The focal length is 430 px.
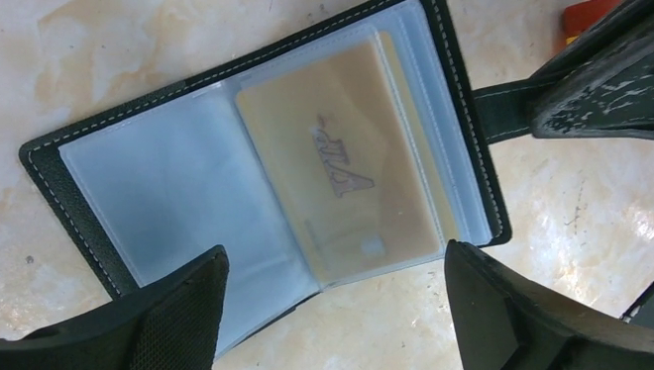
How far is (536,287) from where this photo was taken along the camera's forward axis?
0.10 meters

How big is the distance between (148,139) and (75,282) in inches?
2.29

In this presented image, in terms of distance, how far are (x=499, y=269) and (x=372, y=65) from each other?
0.261 feet

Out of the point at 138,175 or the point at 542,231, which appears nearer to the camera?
the point at 138,175

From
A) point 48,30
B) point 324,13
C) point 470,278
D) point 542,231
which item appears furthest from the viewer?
point 542,231

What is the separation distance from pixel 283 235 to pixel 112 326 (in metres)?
0.10

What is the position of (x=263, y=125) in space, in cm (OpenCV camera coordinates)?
(-2.3, -2.2, 16.0)

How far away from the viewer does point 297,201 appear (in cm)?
16.7

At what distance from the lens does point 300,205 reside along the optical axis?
16.7 cm

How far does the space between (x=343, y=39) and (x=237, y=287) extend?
0.10 m

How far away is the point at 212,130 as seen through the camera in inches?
6.25

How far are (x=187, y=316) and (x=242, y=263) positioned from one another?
60 millimetres

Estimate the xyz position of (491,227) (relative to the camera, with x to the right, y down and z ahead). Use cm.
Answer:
(6.4, 1.6, 16.2)

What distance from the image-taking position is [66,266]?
154 millimetres

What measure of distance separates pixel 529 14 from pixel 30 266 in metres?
0.25

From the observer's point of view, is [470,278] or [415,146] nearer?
[470,278]

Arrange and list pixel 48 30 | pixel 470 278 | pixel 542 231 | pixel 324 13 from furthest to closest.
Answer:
pixel 542 231, pixel 324 13, pixel 48 30, pixel 470 278

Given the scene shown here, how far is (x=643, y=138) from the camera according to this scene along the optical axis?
128 millimetres

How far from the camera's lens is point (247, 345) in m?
0.18

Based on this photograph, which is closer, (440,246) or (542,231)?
(440,246)

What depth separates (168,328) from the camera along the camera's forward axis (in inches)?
3.77

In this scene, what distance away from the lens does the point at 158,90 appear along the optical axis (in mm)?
156

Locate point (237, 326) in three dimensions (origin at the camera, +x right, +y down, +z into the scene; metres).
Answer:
(-0.036, 0.057, 0.171)
